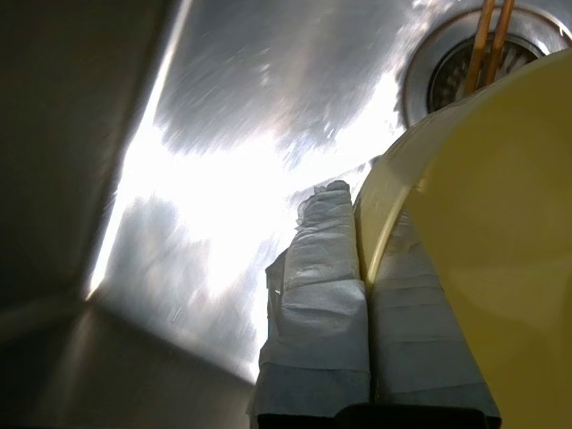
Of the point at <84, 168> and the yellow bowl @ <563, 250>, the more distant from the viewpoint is the point at <84, 168>.
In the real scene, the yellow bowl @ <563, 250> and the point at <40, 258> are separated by 34.0 centimetres, point to point.
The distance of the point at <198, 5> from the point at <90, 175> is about 15.6 centimetres.
